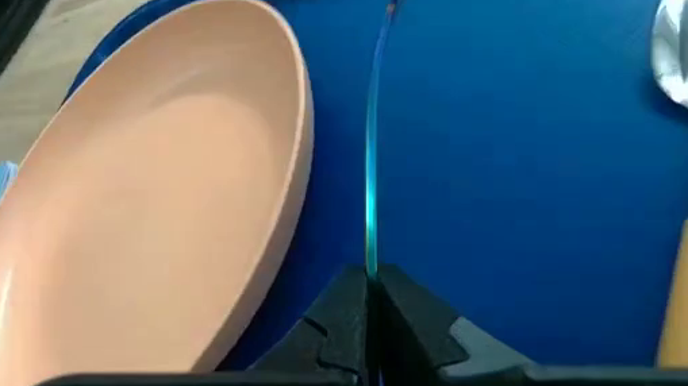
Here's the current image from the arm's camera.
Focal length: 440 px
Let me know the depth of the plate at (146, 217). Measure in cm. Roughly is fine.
That's 25 cm.
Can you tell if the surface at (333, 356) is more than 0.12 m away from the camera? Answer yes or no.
No.
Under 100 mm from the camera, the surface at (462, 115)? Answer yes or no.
No.
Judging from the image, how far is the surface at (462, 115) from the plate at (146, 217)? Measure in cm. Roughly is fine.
~18 cm
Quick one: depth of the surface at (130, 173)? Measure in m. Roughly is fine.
The camera is 0.27 m from the surface at (130, 173).
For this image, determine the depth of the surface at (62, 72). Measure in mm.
Its depth is about 413 mm.
